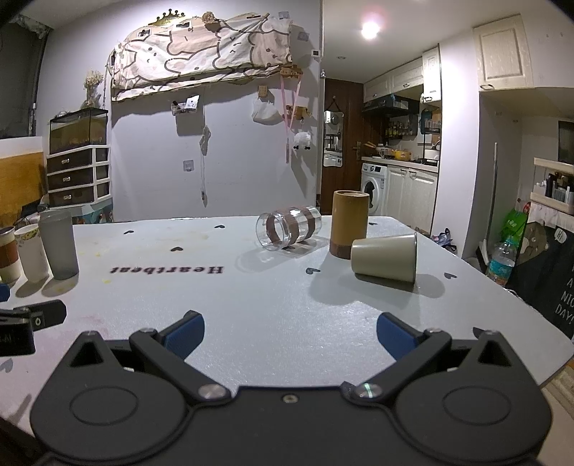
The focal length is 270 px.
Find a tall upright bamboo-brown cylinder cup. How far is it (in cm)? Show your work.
Position in the image: (349, 223)
Edges: (346, 259), (352, 191)
Size in the image = √((352 − 346)² + (259 − 191)²) = 68 px
Actual size ≈ 12.5 cm
Distance from the camera = focal length × actual size / size in the image = 270 × 12.5 / 68 = 49.6 cm
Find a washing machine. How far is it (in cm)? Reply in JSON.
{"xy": [373, 186], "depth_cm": 287.6}
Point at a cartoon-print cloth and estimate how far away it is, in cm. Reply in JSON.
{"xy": [201, 54], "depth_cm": 98.6}
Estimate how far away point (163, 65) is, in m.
0.968
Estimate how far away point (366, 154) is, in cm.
325.6
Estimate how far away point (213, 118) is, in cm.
114.9
